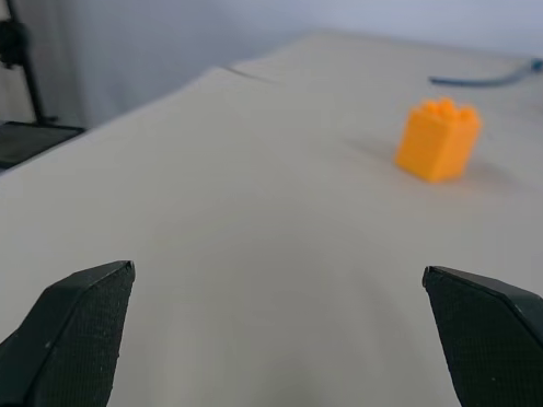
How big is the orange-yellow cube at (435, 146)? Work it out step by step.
Actual size ~ 5.4 cm
Edge pixels: (423, 180), (452, 101)
Size in pixels = sqrt((452 - 423)**2 + (180 - 101)**2) = 84 px
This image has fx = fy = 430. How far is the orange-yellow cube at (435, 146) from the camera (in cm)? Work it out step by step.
Distance from the camera = focal length * actual size / size in pixels = 430 * 5.4 / 84 = 27.6 cm
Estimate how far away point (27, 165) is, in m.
0.30
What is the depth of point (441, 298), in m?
0.10
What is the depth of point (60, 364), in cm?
6.3
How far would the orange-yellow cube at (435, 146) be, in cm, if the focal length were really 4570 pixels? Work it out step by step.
Distance from the camera = focal length * actual size / size in pixels = 4570 * 5.4 / 84 = 293.8 cm
